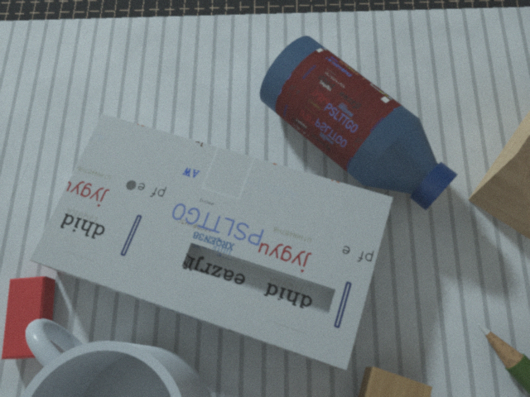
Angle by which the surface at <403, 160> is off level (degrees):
37
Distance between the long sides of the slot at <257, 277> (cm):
1.5
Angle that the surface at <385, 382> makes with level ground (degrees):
0
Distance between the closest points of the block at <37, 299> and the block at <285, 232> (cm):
0.5
